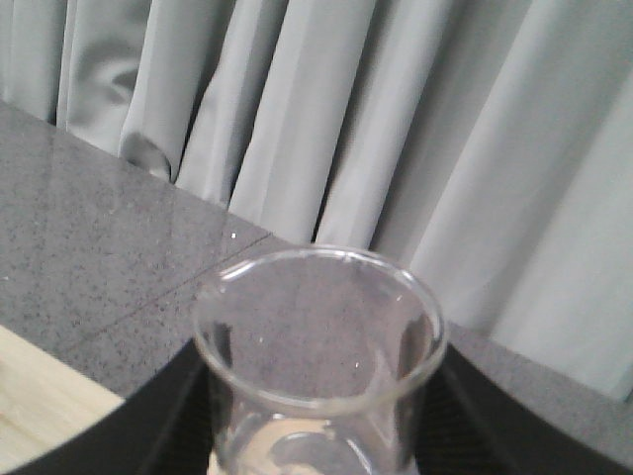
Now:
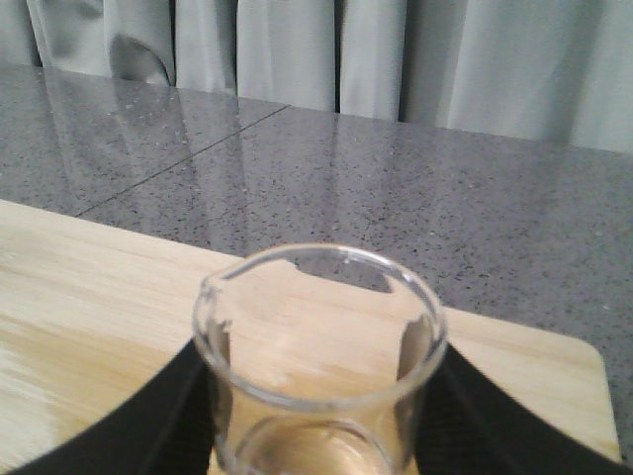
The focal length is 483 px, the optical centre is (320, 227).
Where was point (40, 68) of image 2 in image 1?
[53, 128]
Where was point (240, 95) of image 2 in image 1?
[231, 211]
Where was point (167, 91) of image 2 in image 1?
[167, 190]
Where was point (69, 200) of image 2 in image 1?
[66, 326]
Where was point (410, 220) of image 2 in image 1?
hidden
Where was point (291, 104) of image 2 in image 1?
[273, 232]
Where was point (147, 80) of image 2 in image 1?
[151, 171]
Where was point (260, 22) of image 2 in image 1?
[264, 164]
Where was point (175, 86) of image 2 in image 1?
[175, 184]
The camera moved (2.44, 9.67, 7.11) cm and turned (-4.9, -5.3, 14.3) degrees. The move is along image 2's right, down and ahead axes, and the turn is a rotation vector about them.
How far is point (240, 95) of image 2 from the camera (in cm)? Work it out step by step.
Match in image 1: (231, 211)
Lens distortion: small
Without the rotation = (231, 211) rotated by (4.9, 5.3, -14.3) degrees = (270, 187)
Disparity in y = 187 - 95 = 92 px
Pixels from centre = 187 - 227 = -40 px
Depth = (focal length * move down - pixels from centre * move ahead) / disparity = (483 * 9.67 - (-40) * 7.11) / 92 = (4670.61 - (-284.4)) / 92 = 4955.01 / 92 = 53.9 cm
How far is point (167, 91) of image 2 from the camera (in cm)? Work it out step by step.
Match in image 1: (167, 190)
Lens distortion: small
Without the rotation = (167, 190) rotated by (4.9, 5.3, -14.3) degrees = (204, 183)
Disparity in y = 183 - 91 = 92 px
Pixels from centre = 183 - 227 = -44 px
Depth = (focal length * move down - pixels from centre * move ahead) / disparity = (483 * 9.67 - (-44) * 7.11) / 92 = (4670.61 - (-312.84)) / 92 = 4983.45 / 92 = 54.2 cm
